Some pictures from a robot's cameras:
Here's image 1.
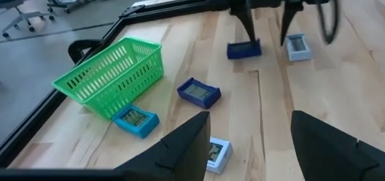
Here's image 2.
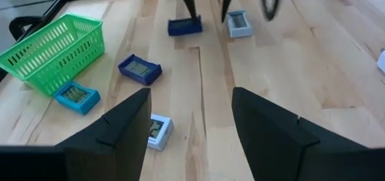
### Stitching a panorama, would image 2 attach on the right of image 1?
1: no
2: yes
2

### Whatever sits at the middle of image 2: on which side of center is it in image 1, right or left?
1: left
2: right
2

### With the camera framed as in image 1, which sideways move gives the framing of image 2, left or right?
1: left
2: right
2

